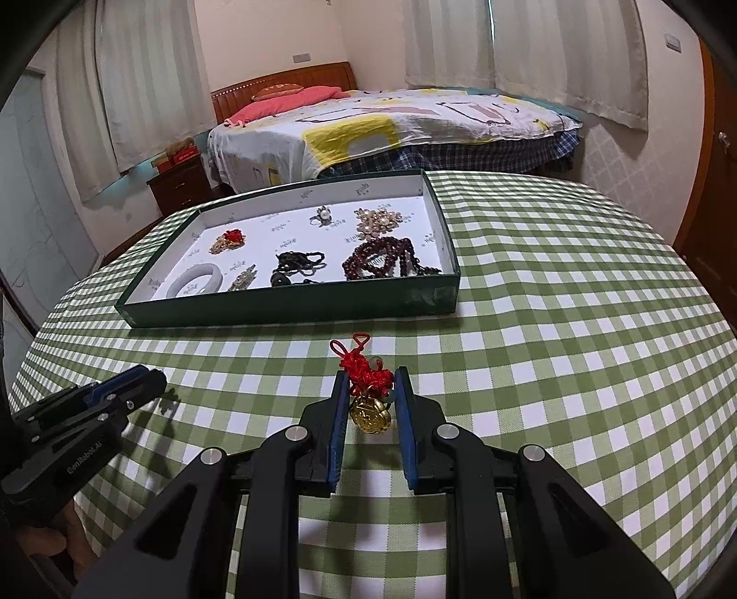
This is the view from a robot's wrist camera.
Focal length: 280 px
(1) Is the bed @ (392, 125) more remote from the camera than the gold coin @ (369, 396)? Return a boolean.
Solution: true
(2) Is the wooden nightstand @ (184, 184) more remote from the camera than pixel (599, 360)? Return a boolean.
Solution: true
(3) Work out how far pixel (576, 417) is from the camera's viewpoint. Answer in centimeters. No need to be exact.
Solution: 12
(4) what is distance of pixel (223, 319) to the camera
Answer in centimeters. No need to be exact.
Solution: 21
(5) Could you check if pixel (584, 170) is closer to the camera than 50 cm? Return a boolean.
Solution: false
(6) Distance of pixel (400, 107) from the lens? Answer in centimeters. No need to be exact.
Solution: 68
